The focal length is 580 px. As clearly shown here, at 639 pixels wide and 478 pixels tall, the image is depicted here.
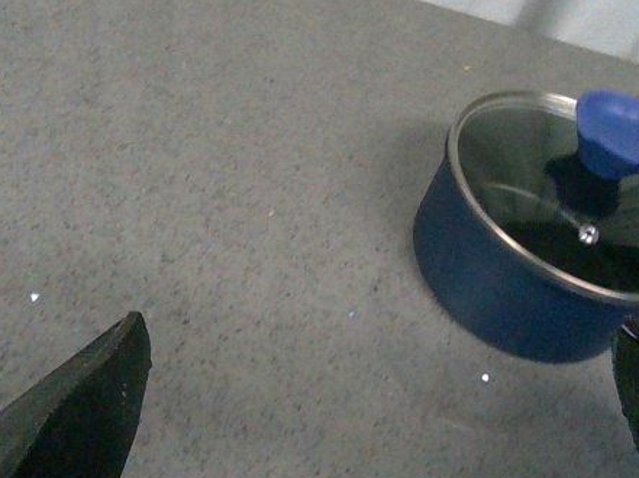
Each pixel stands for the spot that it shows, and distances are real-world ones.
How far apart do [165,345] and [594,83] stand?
53.1cm

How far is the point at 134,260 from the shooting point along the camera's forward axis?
34.7cm

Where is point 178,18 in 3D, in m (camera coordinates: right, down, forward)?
(-0.131, -0.207, 0.531)

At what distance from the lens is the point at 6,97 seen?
0.416 meters

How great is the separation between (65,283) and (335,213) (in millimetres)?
177

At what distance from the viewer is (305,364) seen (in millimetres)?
326

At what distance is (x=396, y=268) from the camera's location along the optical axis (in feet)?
1.261

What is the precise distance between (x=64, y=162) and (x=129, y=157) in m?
0.042

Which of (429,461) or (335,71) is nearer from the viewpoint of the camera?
(429,461)

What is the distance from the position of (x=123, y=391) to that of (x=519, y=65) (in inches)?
23.66

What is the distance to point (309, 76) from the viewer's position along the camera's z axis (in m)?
0.511

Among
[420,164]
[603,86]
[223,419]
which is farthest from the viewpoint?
[603,86]

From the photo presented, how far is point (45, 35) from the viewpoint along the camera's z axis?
18.67 inches

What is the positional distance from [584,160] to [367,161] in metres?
0.172

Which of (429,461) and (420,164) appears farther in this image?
(420,164)

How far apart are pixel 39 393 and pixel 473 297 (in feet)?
0.951

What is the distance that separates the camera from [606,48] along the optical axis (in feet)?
2.153

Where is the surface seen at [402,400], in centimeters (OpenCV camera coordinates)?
(4.6, 9.0, 32.5)

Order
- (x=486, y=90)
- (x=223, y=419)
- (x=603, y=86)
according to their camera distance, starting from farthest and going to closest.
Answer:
(x=603, y=86) → (x=486, y=90) → (x=223, y=419)

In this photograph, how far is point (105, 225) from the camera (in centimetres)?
35.9

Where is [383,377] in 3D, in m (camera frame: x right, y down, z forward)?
(0.036, 0.078, 0.332)

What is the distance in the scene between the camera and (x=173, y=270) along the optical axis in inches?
13.71

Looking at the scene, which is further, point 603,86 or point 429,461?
point 603,86
